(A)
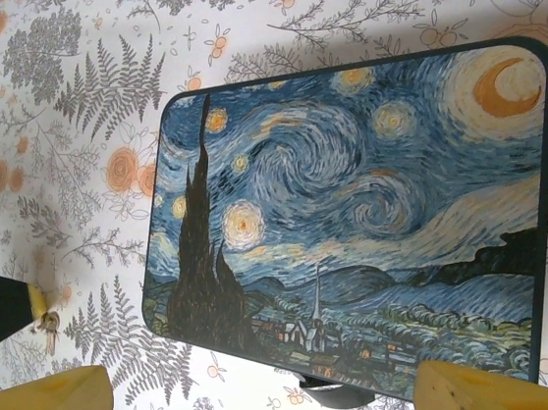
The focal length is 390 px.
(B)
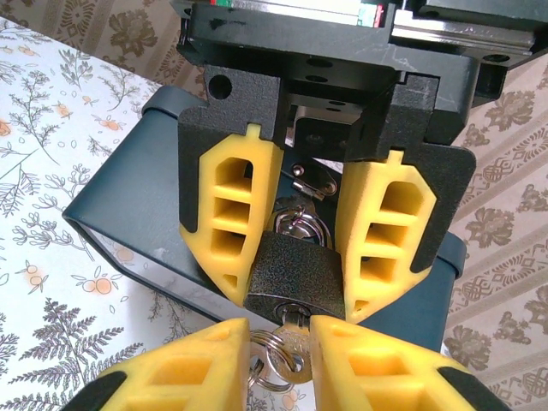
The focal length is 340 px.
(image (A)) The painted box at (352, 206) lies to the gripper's right.
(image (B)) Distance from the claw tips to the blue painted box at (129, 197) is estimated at 8 cm.
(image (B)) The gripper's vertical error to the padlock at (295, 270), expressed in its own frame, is 1 cm up.
